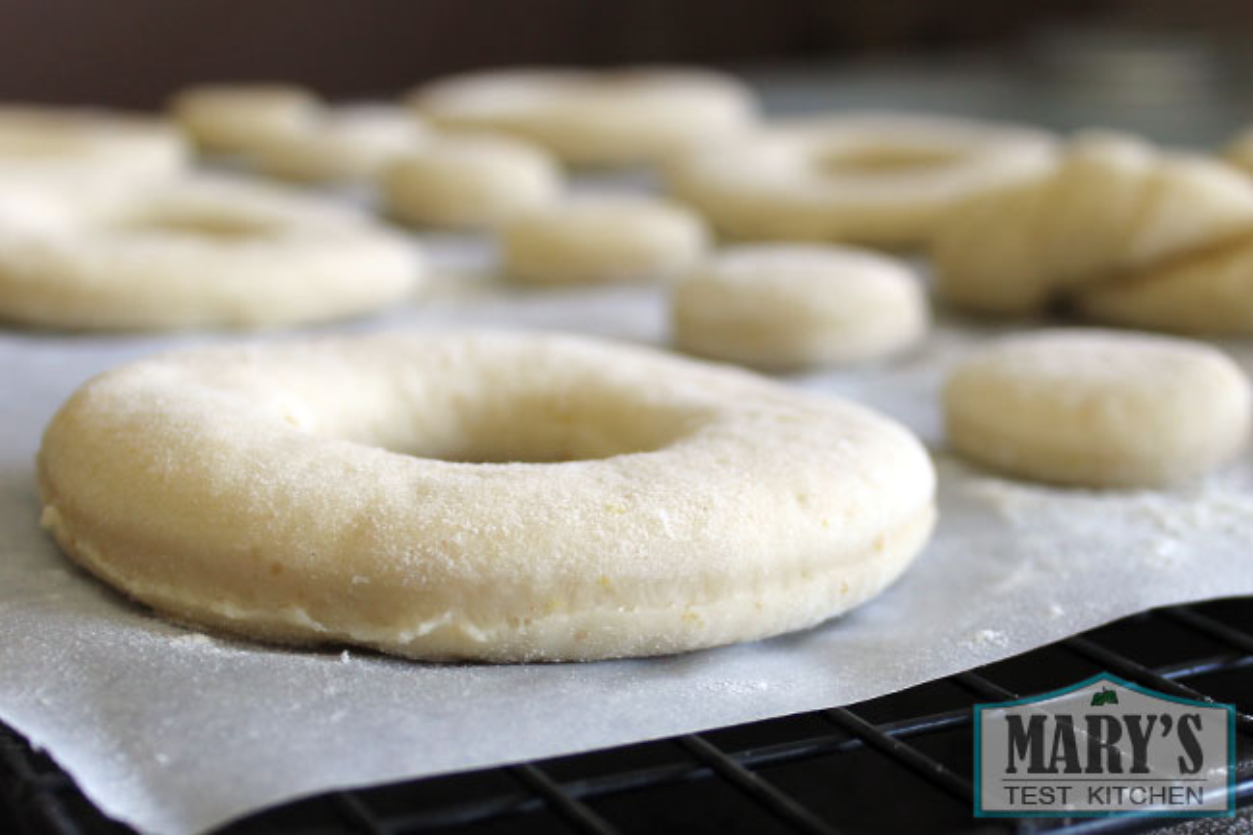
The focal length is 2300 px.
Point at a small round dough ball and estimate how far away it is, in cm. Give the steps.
Position in the image: (1099, 409)
Endpoints: (945, 405), (1246, 409)
Size in pixels = √((1246 - 945)² + (409 - 405)²) = 301 px
True size ≈ 3.7 cm
Depth = focal length · true size / size in pixels = 2300 · 3.7 / 301 = 28.3 cm
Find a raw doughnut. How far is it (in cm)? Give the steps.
Position in the image: (479, 494)
Endpoints: (39, 479), (933, 517)
Size in pixels = √((933 - 39)² + (517 - 479)²) = 895 px
True size ≈ 9.2 cm
Depth = focal length · true size / size in pixels = 2300 · 9.2 / 895 = 23.6 cm
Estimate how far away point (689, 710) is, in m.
0.220
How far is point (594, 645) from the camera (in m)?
0.228
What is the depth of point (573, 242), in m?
0.378
